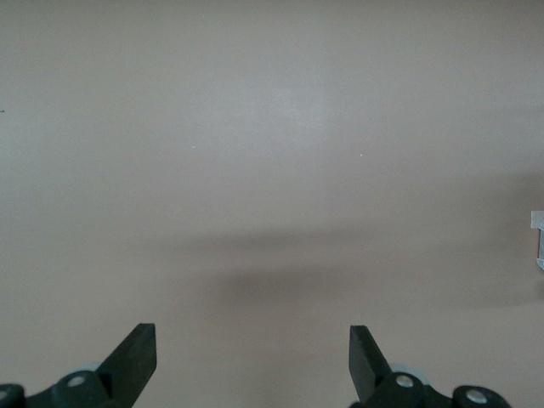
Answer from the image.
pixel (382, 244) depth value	55.9 centimeters
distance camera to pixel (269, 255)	56.1 centimeters
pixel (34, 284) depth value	56.8 centimeters
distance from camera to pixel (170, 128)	53.7 centimeters
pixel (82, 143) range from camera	54.0 centimeters
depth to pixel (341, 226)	55.5 centimeters
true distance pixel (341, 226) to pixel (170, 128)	32.5 centimeters
